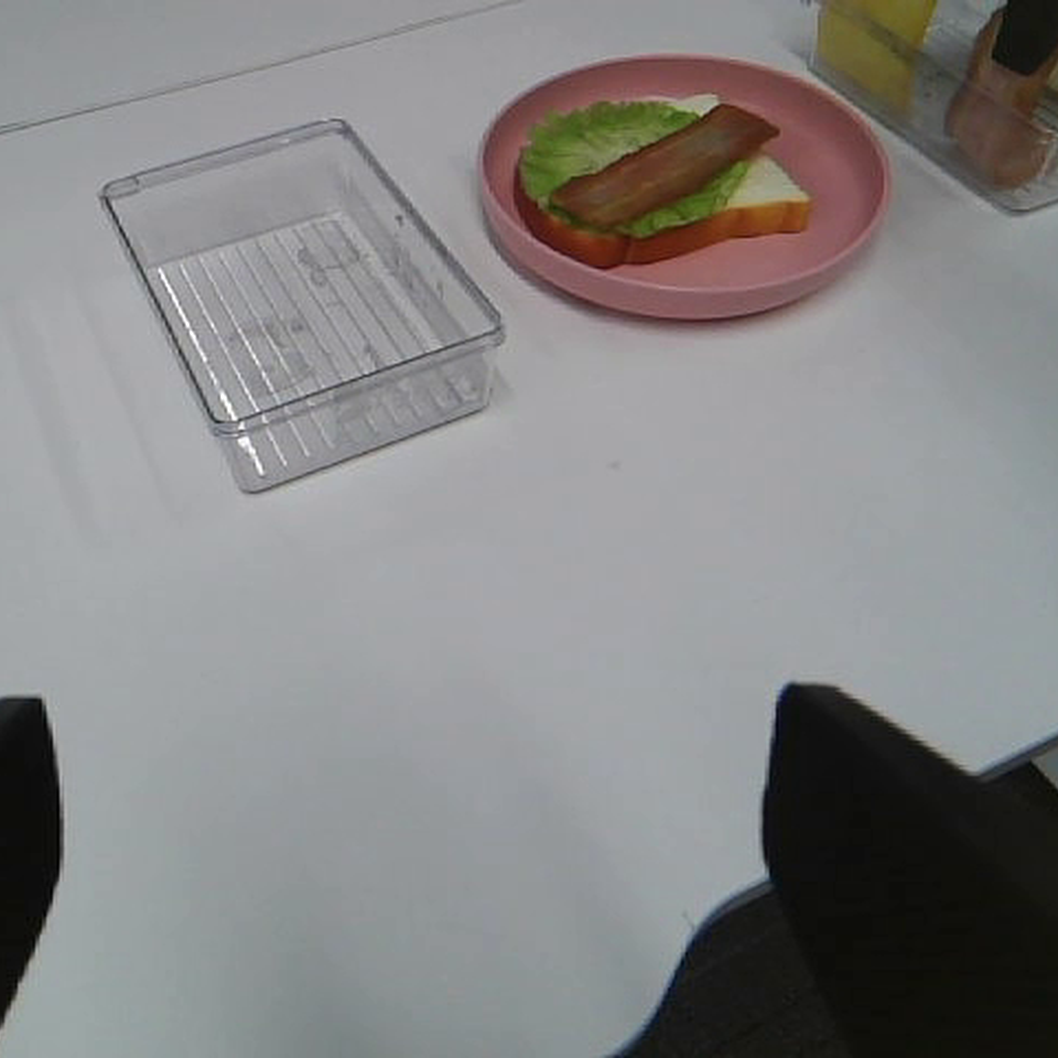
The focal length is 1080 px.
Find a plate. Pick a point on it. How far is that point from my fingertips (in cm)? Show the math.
Where the fingertips would meet: pixel (407, 766), depth ≈ 12.1 cm
Plate: pixel (832, 153), depth ≈ 59.0 cm
Forward = object depth − fingertip depth = 59.0 − 12.1 = 46.9 cm
Right of the fingertips ≈ 22.8 cm
Down from the fingertips ≈ -20.8 cm
Total distance = √(forward² + right² + down²) = √(46.9² + 22.8² + (-20.8)²) = 56.1 cm
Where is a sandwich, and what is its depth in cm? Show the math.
Position in the image: (644, 181)
Edges: (516, 205), (764, 152)
Span in the image = √((764 − 516)² + (205 − 152)²) = 254 px
True span ≈ 13.4 cm
Depth = focal length × true span / span in the image = 1080 × 13.4 / 254 = 57.0 cm
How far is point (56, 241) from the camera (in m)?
0.594
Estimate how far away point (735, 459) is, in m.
0.474
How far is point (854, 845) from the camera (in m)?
0.101
